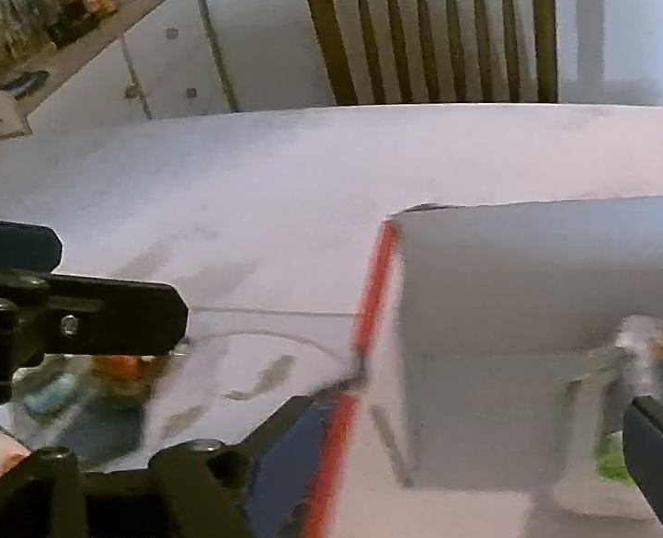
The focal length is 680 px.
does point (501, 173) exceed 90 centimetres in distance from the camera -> no
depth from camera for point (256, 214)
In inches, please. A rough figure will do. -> Estimated at 24 inches.
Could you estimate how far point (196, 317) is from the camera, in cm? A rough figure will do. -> Point (196, 317) sits about 52 centimetres away.
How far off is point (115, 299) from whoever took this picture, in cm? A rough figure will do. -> 16 centimetres or so.
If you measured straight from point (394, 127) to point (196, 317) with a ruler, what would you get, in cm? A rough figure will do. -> Looks like 28 centimetres.
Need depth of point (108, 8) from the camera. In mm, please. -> Its depth is about 1228 millimetres.
